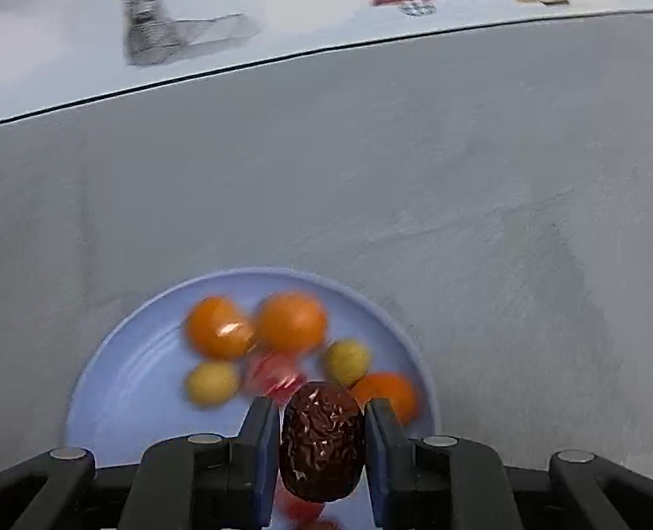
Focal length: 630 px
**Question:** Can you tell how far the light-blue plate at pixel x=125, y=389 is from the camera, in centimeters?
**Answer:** It's about 34.5 cm away.

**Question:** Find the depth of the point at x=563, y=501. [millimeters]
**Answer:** Approximately 88 mm.

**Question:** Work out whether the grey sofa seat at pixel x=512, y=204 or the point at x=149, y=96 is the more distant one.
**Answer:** That's the point at x=149, y=96.

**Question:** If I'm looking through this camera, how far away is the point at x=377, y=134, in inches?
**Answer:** 18.5 in or so.

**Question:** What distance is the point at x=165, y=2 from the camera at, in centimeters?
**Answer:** Looks like 55.1 cm.

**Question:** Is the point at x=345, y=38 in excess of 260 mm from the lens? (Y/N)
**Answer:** Y

